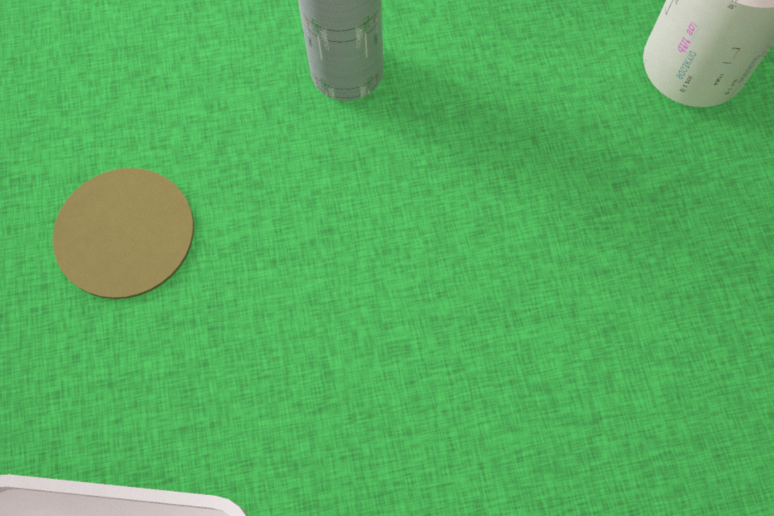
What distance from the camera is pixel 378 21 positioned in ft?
1.811

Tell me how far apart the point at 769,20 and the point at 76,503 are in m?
0.508

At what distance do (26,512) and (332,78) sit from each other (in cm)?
33.7

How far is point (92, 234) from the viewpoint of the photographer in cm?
57.9

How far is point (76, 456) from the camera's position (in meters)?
0.530

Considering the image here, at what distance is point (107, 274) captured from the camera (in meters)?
0.568

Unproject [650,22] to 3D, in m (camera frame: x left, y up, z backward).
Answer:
(-0.196, 0.176, -0.639)

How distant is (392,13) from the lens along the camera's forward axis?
64.4 centimetres

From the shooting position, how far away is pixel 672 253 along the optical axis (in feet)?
1.882

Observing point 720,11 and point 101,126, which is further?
point 101,126

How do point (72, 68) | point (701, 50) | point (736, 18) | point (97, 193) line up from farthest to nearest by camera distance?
point (72, 68) → point (97, 193) → point (701, 50) → point (736, 18)

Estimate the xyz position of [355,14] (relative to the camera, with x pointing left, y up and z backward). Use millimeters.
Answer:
(19, 148, -523)

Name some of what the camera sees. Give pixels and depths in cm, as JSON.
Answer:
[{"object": "coaster", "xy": [122, 233], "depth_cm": 57.9}]

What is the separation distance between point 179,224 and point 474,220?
200 mm

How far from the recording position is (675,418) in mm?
535

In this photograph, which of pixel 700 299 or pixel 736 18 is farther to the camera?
pixel 700 299

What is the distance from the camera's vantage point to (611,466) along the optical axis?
52.5 cm

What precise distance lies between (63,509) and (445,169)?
0.328 m
